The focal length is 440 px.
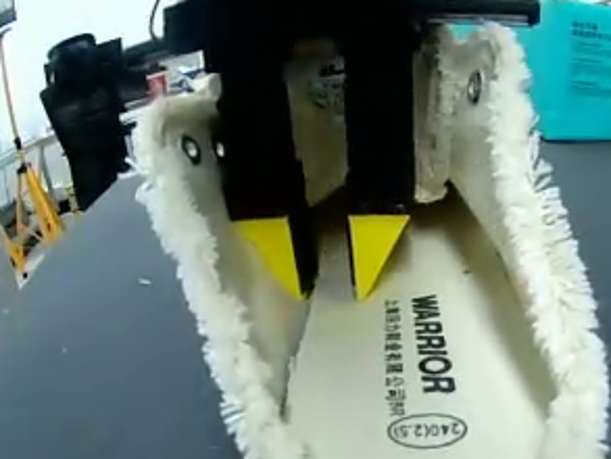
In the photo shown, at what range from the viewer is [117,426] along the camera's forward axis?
0.143 m

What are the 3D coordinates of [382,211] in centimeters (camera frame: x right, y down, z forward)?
(2.5, -0.6, 14.0)

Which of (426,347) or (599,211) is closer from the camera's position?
(426,347)

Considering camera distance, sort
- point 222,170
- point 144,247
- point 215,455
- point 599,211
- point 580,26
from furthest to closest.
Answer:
1. point 580,26
2. point 144,247
3. point 599,211
4. point 222,170
5. point 215,455

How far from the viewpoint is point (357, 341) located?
12.0cm

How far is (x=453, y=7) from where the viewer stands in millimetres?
110

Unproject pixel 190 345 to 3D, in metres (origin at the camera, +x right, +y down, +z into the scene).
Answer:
(-0.050, 0.047, 0.179)

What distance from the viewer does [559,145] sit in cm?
36.6

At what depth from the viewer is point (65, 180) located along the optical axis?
2923mm

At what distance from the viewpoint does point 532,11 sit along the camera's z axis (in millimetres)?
104

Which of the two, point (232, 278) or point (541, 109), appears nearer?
point (232, 278)

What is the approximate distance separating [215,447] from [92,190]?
197.5 centimetres

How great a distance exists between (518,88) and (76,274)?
27.9cm

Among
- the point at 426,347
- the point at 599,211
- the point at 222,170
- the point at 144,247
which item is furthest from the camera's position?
the point at 144,247

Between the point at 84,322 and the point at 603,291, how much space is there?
260mm

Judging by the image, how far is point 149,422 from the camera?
143mm

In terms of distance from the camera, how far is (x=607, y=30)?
32.0 centimetres

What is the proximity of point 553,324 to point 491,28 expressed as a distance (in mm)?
85

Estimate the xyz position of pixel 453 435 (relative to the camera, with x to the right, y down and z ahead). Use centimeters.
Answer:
(2.8, 4.0, 7.6)

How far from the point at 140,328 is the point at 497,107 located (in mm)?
176

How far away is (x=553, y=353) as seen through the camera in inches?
2.76

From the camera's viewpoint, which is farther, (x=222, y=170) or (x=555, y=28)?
(x=555, y=28)

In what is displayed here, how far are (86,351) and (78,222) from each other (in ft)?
0.740
